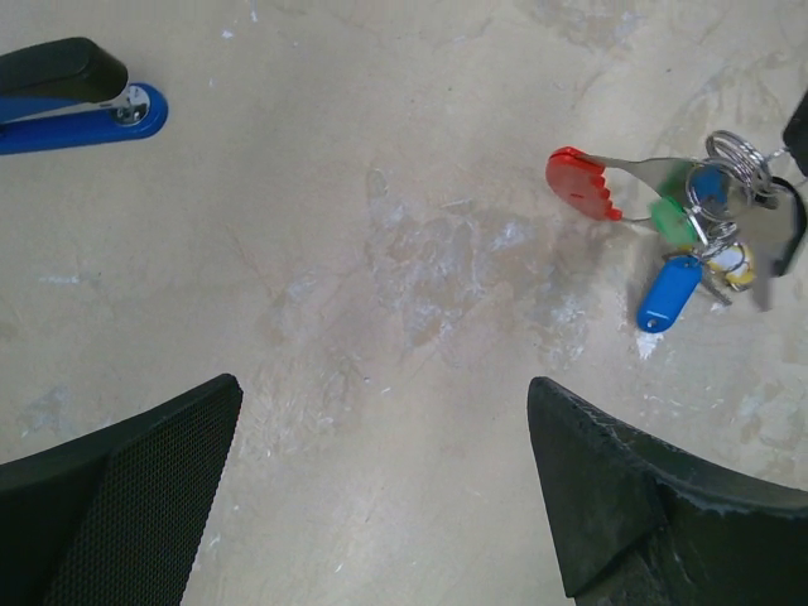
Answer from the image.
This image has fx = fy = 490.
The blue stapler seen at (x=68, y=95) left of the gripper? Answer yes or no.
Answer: Yes
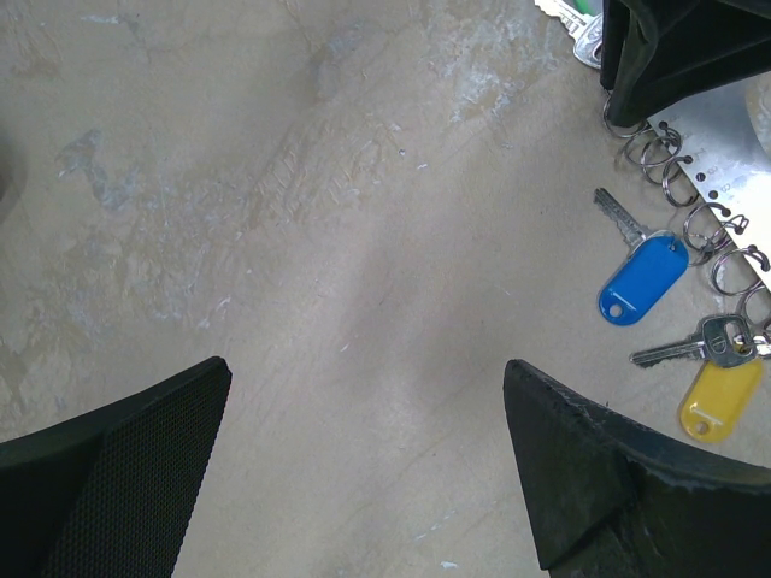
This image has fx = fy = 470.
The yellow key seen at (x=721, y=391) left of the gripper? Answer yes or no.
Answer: No
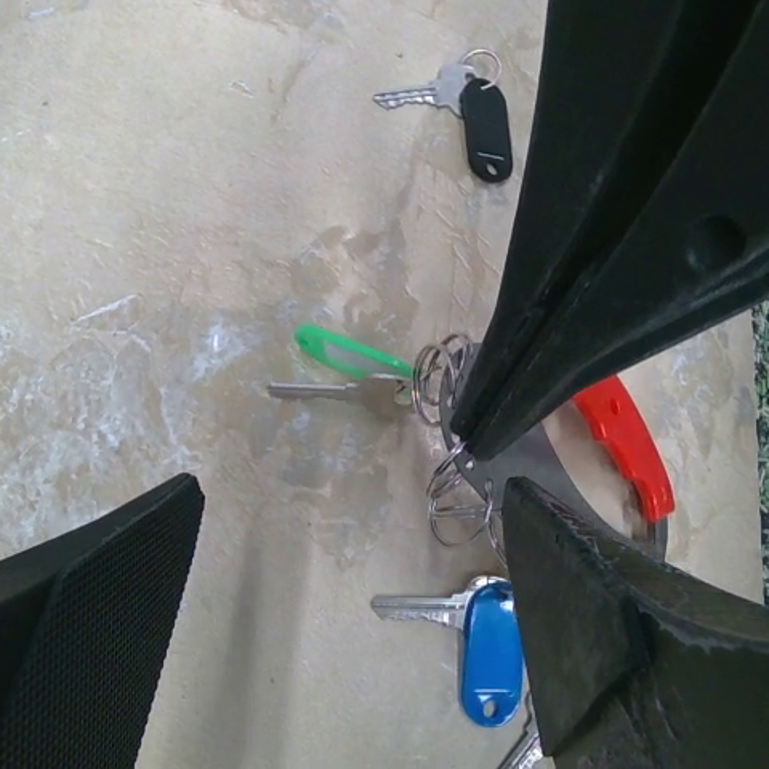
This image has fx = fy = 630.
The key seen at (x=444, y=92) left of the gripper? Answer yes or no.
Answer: No
